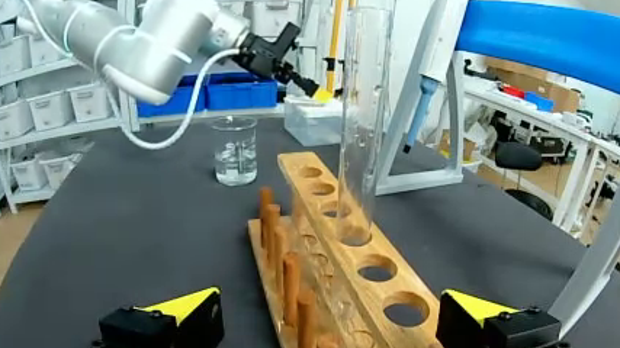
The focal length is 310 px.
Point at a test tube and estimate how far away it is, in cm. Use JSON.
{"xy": [370, 22], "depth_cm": 12.3}
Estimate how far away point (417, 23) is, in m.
2.45
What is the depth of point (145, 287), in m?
0.22
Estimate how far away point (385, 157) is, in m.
0.39
